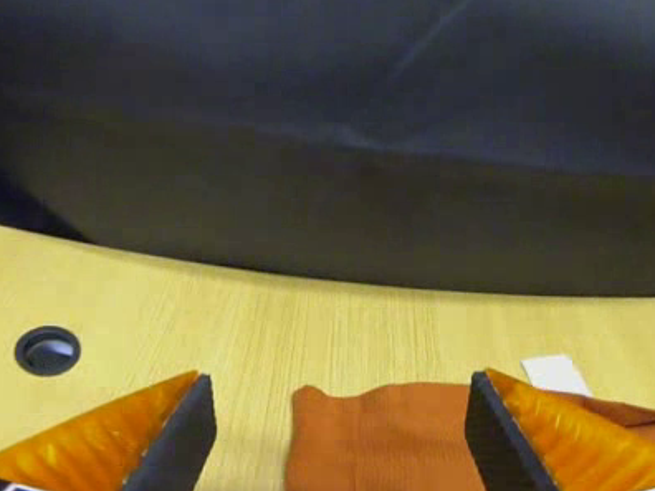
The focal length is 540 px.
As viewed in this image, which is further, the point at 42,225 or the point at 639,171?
the point at 42,225

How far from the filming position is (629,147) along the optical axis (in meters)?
0.350

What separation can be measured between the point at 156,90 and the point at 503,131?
0.811 ft

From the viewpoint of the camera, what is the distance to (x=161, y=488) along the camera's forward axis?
0.349 ft

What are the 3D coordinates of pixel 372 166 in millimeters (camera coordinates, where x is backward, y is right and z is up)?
(-377, 33, 65)

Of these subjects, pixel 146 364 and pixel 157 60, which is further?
pixel 146 364

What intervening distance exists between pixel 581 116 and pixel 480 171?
88 millimetres

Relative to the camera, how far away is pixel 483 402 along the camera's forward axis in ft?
0.450

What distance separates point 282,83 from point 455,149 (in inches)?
5.25

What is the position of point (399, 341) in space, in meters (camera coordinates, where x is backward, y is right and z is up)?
(-0.462, 0.063, -0.098)

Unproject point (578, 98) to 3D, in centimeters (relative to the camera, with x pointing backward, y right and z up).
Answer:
(-32.5, 17.5, 11.2)

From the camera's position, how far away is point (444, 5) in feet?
0.950

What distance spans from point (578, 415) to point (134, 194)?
0.386m

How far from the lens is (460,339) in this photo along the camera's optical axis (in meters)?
0.466

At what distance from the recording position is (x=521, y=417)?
0.125 m

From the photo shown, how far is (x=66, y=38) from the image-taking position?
1.025ft

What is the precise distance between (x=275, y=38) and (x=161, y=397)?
0.862 ft

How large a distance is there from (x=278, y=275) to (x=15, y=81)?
0.309 m

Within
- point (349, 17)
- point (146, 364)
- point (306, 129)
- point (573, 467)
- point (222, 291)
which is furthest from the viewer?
point (222, 291)

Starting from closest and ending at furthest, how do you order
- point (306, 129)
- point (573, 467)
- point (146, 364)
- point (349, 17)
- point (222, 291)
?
point (573, 467) → point (349, 17) → point (306, 129) → point (146, 364) → point (222, 291)

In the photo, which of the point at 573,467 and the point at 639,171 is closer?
the point at 573,467

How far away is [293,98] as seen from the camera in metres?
0.340

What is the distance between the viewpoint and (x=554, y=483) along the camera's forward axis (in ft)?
0.309
